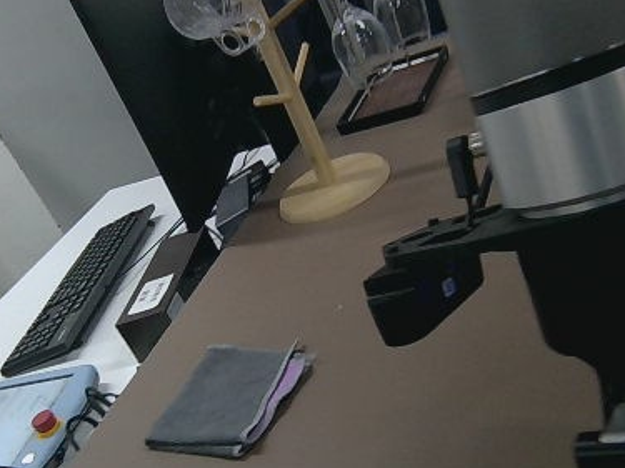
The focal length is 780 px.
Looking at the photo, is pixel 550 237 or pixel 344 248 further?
pixel 344 248

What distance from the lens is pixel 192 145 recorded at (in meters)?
1.057

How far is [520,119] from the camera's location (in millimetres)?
282

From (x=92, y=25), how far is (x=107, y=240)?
62.3cm

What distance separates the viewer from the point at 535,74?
0.901 feet

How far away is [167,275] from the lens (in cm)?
108.9

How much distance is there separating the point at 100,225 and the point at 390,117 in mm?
778

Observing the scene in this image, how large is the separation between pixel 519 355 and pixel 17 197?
2226mm

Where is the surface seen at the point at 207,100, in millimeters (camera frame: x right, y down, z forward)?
(-156, -197, 1157)

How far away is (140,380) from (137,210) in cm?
76.4

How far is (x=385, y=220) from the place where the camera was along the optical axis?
0.869 meters

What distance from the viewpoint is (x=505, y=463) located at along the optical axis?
0.504 metres

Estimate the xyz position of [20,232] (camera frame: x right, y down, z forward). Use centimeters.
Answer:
(-97.3, -0.6, 255.4)

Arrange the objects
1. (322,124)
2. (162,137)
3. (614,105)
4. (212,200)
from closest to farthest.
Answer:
(614,105)
(162,137)
(212,200)
(322,124)

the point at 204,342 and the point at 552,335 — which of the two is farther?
the point at 204,342

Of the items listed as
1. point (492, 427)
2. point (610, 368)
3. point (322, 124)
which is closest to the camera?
point (610, 368)

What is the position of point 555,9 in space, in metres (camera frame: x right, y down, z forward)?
(0.081, -0.075, 0.267)

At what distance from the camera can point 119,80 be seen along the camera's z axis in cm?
91.4

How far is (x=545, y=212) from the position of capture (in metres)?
0.286

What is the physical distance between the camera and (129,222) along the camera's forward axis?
1.471 meters

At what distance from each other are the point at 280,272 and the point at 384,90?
456 millimetres

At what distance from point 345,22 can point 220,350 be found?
1.903ft

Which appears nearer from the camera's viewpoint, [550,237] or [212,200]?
[550,237]
